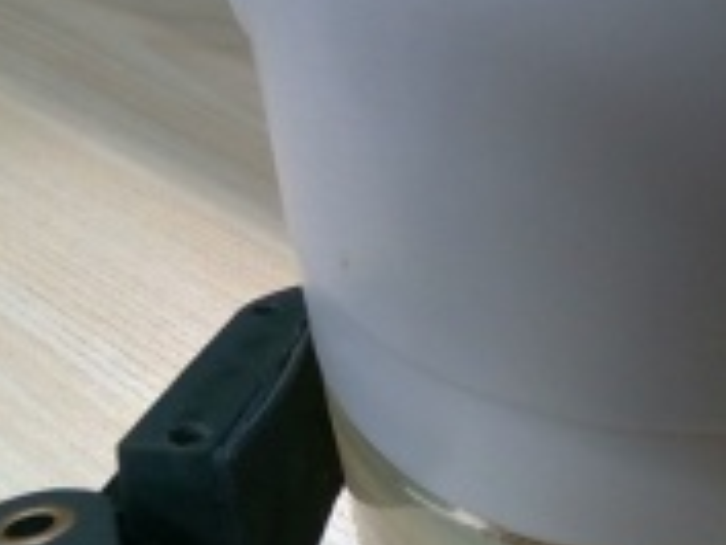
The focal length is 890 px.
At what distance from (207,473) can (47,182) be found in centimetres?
24.8

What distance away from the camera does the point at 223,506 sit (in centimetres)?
7.1

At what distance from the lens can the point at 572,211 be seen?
46 mm

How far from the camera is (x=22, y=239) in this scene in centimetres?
27.8

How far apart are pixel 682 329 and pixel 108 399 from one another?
0.19 meters

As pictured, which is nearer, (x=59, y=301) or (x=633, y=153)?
(x=633, y=153)

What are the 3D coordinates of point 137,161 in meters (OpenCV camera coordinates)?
(-0.070, -0.035, 0.303)

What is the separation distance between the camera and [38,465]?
0.696 ft

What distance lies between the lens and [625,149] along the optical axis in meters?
0.04

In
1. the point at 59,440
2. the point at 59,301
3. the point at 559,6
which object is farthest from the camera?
the point at 59,301

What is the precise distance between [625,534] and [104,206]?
0.24 meters

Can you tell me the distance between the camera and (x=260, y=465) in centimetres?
7.6

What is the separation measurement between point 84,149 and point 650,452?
28.2 cm

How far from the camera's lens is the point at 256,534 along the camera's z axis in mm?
75

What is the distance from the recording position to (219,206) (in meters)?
0.28

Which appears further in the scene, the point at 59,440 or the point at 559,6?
the point at 59,440

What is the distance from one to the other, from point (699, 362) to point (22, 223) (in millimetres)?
262

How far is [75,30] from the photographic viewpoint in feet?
1.25

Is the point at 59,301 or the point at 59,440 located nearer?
the point at 59,440

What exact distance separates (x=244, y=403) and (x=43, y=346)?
17.9 centimetres

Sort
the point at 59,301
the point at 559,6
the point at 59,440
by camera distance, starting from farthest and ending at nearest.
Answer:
the point at 59,301
the point at 59,440
the point at 559,6

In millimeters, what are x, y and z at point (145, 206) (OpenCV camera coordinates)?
(-63, -19, 283)

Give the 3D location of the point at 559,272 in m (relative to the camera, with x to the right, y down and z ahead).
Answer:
(0.011, 0.000, 0.049)
